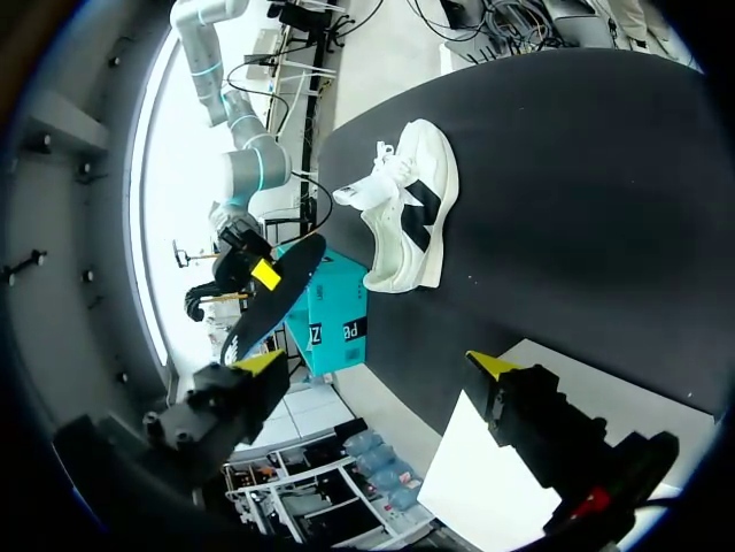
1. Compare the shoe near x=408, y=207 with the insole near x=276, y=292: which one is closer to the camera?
the insole
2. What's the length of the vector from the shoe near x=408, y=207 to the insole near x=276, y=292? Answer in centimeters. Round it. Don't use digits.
twenty-one centimetres
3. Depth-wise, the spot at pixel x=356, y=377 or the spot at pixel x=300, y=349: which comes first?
the spot at pixel x=300, y=349
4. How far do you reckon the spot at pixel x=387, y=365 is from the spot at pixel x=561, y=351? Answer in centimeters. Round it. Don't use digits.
forty-three centimetres
